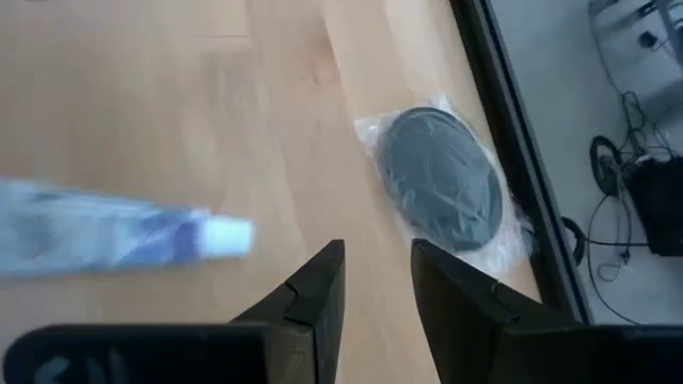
teleop check: sideways distance from claw to the tube at x=117, y=237 in centimetres?
Answer:
9.9 cm left
Along the approach direction, how far must the gripper still advance to reach the tube at x=117, y=237 in centimetres?
Answer:
About 2.4 cm
